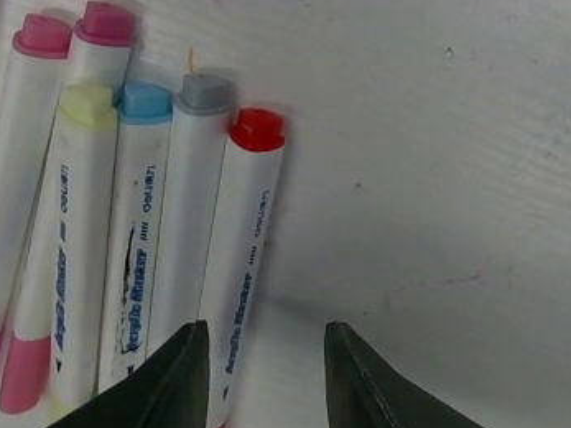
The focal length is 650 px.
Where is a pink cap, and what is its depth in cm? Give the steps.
Pixel: (45, 38)
Edge pixels: (20, 31), (70, 43)
Span in the image = √((70 − 20)² + (43 − 31)²) = 51 px
True span ≈ 1.1 cm
Distance from the camera = focal length × true span / span in the image = 650 × 1.1 / 51 = 14.0 cm
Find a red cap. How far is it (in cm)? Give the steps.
Pixel: (255, 132)
Edge pixels: (232, 126), (282, 133)
Span in the image = √((282 − 232)² + (133 − 126)²) = 50 px
True span ≈ 1.1 cm
Distance from the camera = focal length × true span / span in the image = 650 × 1.1 / 50 = 14.3 cm
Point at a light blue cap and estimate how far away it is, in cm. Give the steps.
Pixel: (143, 101)
Edge pixels: (119, 103), (170, 103)
Span in the image = 170 − 119 = 51 px
True span ≈ 1.1 cm
Distance from the camera = focal length × true span / span in the image = 650 × 1.1 / 51 = 14.0 cm
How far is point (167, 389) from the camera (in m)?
0.101
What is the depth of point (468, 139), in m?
0.145
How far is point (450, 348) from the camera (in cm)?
16.9
